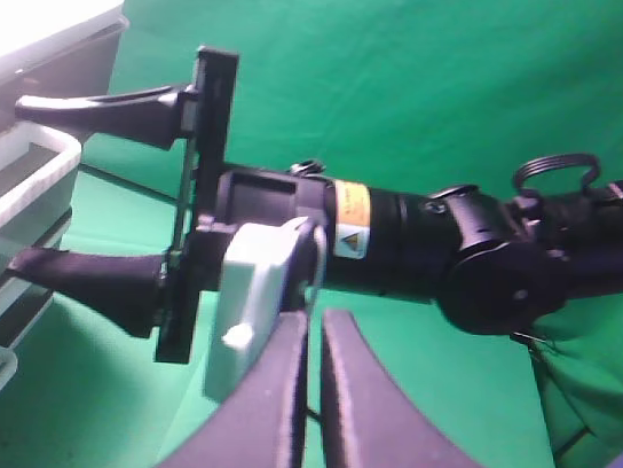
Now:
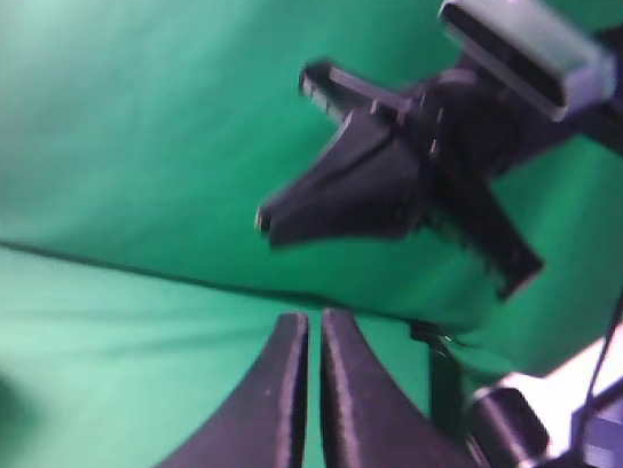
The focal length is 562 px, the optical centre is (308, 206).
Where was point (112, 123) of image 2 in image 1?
[235, 27]
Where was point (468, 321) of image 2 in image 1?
[574, 328]
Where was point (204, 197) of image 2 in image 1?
[320, 140]
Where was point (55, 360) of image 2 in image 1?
hidden
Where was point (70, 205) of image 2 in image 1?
hidden
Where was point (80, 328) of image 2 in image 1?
hidden
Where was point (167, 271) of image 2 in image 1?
hidden
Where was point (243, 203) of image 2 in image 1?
[365, 155]
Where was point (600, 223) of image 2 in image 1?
out of view
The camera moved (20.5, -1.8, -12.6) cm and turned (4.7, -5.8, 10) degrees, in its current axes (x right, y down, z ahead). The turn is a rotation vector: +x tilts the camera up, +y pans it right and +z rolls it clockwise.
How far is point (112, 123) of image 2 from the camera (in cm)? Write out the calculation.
In image 1: (235, 27)
Lens distortion: small
Corrected for the turn = (235, 27) rotated by (-4.7, 5.8, -10) degrees = (268, 88)
Shift in x = 268 - 112 = 156 px
Pixels from centre = 268 - 308 = -40 px
Depth = (focal length × move right - pixels from centre × move ahead) / shift = (562 × 20.5 - (-40) × (-12.6)) / 156 = (11521 - 504) / 156 = 11017 / 156 = 70.6 cm
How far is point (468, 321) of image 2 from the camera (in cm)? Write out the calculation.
In image 1: (574, 328)
Lens distortion: small
Corrected for the turn = (574, 328) rotated by (-4.7, 5.8, -10) degrees = (676, 328)
Shift in x = 676 - 468 = 208 px
Pixels from centre = 676 - 308 = 368 px
Depth = (focal length × move right - pixels from centre × move ahead) / shift = (562 × 20.5 - 368 × (-12.6)) / 208 = (11521 - (-4636.8)) / 208 = 16157.8 / 208 = 77.7 cm
